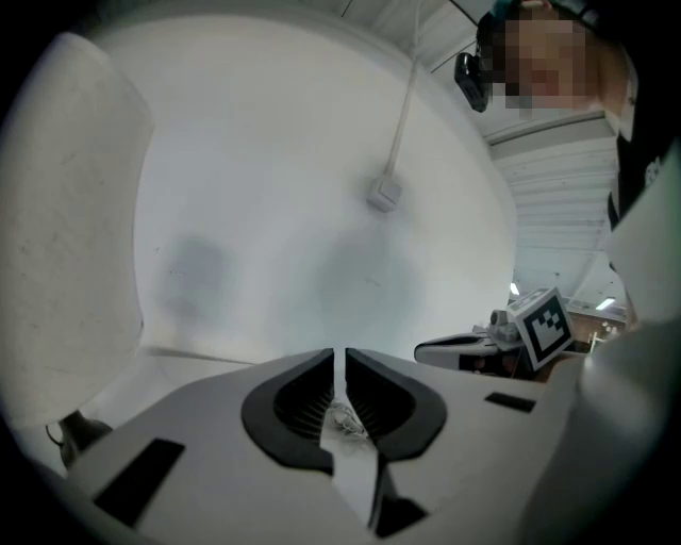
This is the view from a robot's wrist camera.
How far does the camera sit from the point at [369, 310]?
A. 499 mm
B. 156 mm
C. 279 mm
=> A.
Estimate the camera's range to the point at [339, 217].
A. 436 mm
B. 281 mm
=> A.
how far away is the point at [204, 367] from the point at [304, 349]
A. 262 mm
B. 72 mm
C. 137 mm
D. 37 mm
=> A.
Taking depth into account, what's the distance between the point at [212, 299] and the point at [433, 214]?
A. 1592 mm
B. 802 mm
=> B.
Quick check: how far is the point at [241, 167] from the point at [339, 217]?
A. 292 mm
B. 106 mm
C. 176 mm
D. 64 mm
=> A.
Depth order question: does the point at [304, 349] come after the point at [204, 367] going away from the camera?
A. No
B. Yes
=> B.
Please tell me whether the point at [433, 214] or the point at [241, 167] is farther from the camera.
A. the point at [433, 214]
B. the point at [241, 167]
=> A.
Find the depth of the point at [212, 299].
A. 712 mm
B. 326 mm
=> B.
